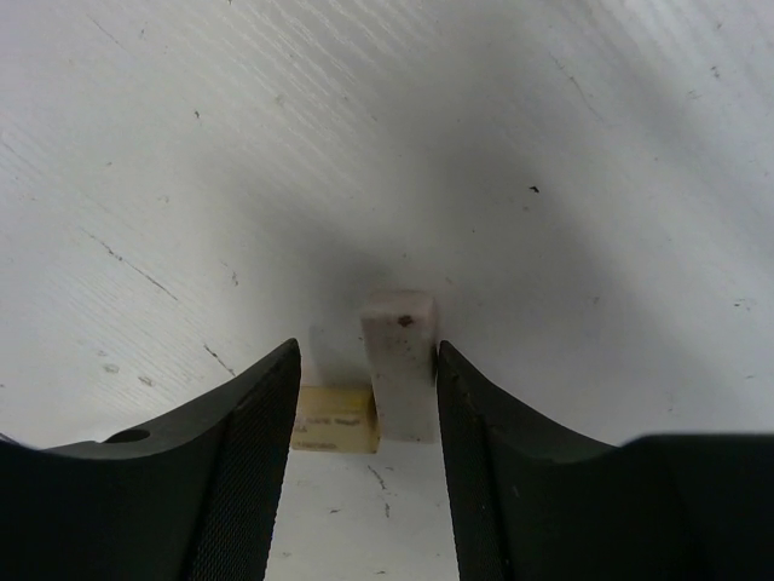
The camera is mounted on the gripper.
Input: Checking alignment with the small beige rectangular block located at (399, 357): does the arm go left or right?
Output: right
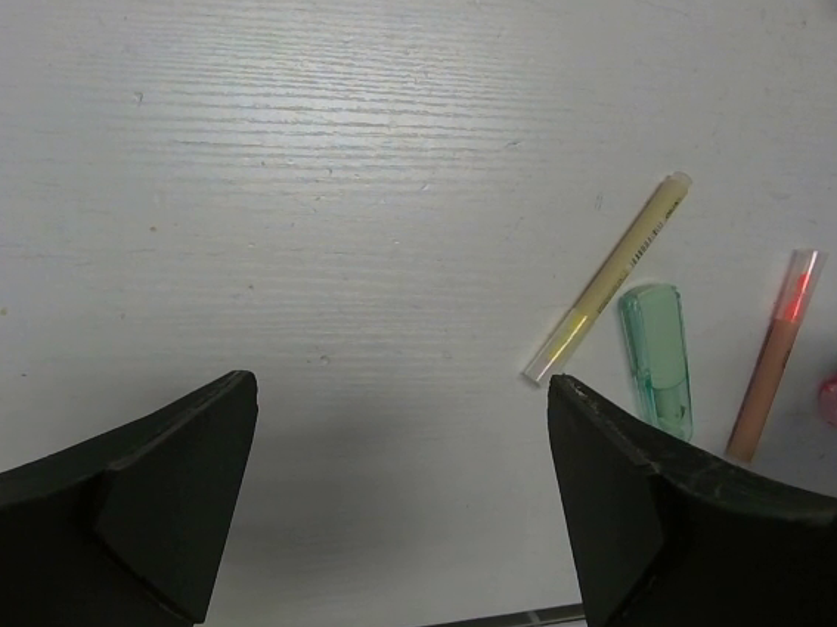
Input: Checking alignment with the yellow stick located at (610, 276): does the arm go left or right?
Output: right
